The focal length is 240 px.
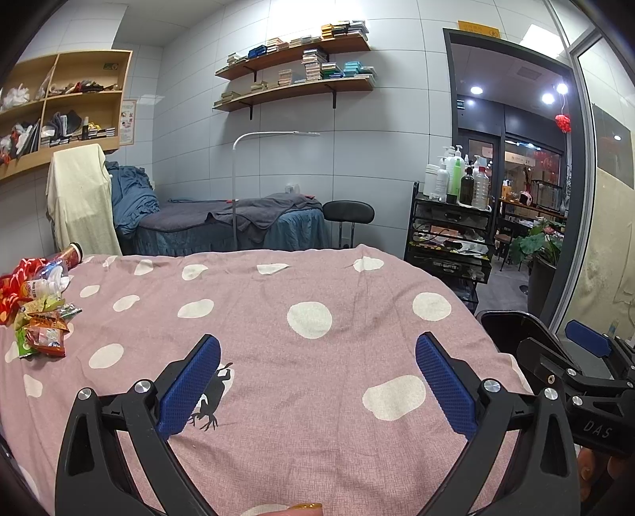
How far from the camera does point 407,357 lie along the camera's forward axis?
0.283 meters

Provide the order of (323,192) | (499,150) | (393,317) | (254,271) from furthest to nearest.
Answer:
(499,150) → (323,192) → (254,271) → (393,317)

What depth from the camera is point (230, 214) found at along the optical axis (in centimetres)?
103.9

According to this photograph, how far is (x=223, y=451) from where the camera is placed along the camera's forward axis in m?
0.143

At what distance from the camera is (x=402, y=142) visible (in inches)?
48.81

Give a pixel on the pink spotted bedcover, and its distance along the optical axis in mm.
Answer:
(318, 286), 428 mm

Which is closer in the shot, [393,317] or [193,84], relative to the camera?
[393,317]

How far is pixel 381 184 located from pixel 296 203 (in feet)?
1.741

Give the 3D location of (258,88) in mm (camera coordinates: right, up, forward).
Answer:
(-408, 1205, 1289)

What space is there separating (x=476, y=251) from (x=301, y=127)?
133.1cm

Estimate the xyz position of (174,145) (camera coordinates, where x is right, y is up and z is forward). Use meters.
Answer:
(-1.519, 1.277, 2.020)

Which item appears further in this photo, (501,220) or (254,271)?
(501,220)

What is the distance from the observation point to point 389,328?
13.48 inches

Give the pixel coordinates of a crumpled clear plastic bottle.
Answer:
[48,282]

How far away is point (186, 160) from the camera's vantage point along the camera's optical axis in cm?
200.7

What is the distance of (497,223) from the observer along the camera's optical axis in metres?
3.191

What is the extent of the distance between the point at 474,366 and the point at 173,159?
2.840 m

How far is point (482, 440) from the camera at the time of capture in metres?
0.041

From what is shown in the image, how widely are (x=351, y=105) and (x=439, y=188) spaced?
31.83 inches
